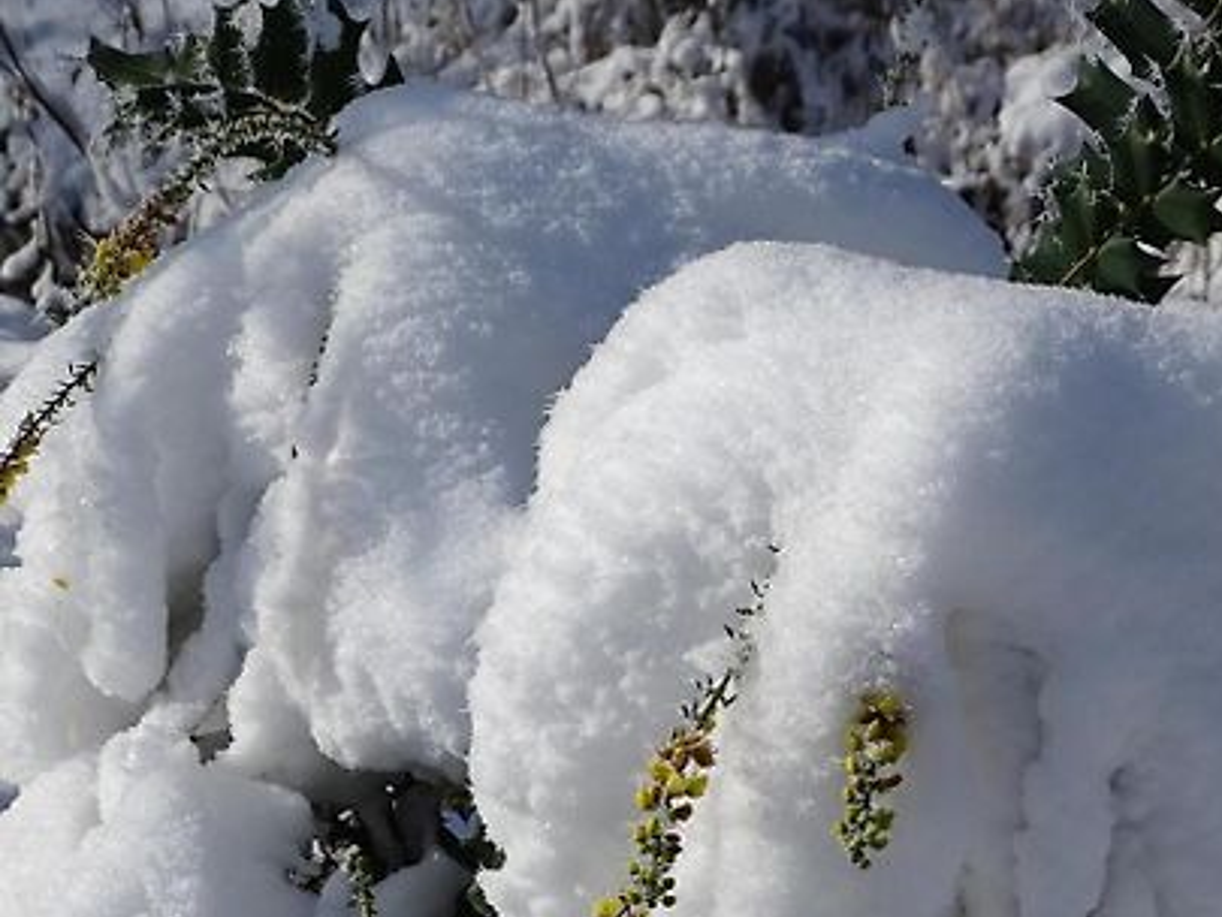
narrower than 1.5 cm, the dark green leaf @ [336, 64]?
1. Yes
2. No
2. No
